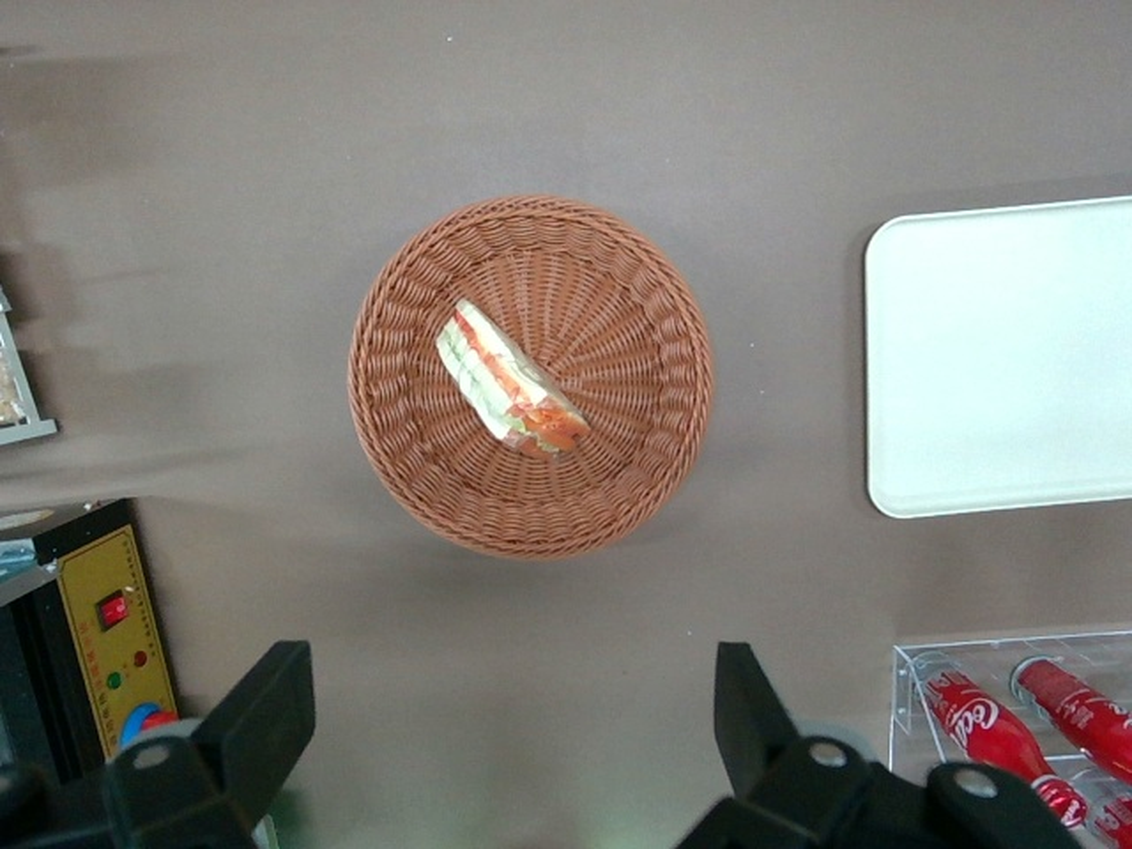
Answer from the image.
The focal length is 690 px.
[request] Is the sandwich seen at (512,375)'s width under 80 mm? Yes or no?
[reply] yes
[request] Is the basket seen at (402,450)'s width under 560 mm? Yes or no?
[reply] yes
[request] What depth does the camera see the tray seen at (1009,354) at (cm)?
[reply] 60.0 cm
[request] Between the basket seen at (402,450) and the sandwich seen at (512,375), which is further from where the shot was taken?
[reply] the basket
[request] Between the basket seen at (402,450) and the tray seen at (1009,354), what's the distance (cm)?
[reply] 53.6 cm
